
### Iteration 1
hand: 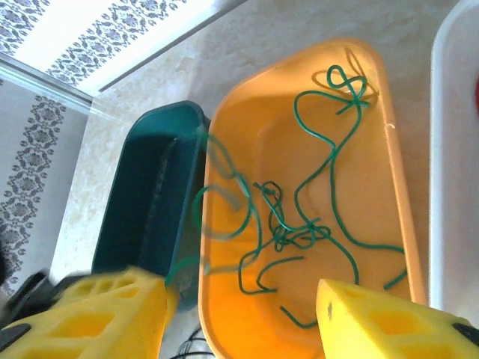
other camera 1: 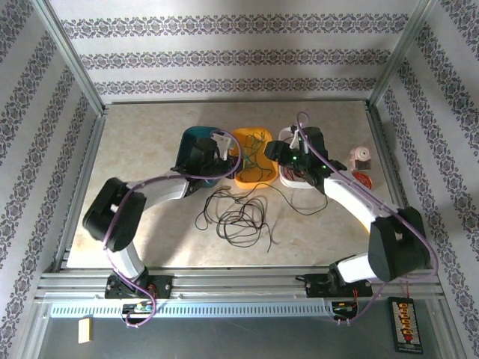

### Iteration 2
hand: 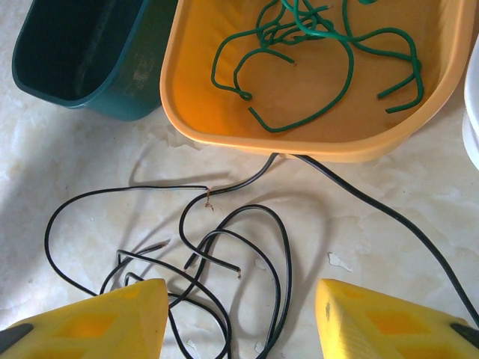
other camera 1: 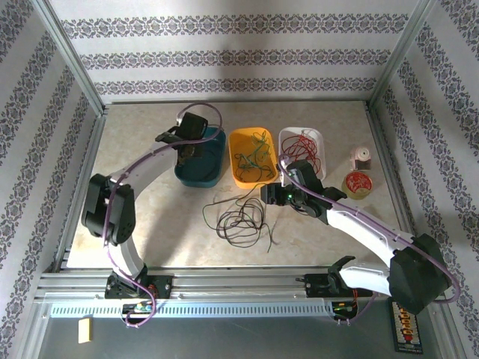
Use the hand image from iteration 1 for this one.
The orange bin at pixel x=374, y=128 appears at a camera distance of 248 mm.
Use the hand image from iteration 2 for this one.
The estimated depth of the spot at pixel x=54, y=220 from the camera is 312 mm.
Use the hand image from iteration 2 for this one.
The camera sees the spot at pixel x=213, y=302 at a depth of 216 mm.
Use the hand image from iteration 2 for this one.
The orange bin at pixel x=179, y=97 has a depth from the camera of 193 mm.
